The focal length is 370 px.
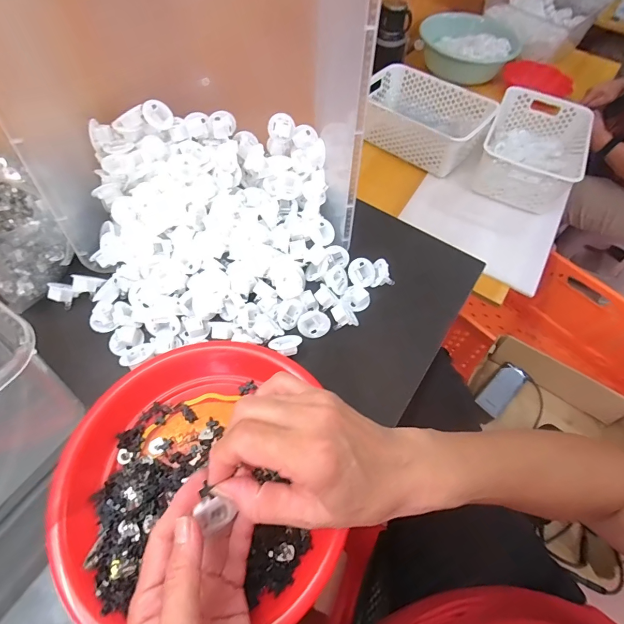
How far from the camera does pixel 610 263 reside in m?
1.537

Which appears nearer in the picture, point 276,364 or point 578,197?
point 276,364

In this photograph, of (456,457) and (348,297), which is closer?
(456,457)

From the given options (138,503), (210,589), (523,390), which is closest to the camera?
(210,589)

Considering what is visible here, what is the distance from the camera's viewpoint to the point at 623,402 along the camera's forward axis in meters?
0.717

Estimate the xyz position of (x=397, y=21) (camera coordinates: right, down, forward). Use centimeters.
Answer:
(21.4, -72.6, 92.3)

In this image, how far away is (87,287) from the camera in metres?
0.397

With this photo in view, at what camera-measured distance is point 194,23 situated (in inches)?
15.39

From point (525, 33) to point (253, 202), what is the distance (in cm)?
129.7

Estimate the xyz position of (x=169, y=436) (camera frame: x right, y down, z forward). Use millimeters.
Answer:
(-128, 112, 333)

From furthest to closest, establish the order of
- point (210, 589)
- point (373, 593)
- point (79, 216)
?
point (373, 593)
point (79, 216)
point (210, 589)

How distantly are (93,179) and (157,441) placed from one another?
296 millimetres

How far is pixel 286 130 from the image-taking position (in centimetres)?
44.9

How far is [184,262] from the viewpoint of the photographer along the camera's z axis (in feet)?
1.315

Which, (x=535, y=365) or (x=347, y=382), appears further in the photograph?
(x=535, y=365)

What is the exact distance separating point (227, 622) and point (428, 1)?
5.328ft

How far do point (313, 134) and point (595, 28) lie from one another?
2.003 meters

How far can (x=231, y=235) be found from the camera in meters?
0.412

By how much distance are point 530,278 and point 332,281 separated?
0.574 metres

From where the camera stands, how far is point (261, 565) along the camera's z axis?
0.280 meters

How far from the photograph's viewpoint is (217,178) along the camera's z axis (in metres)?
0.454

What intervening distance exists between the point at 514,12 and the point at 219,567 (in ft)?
5.403

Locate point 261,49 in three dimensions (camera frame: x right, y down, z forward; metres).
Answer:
(-0.056, -0.289, 0.407)
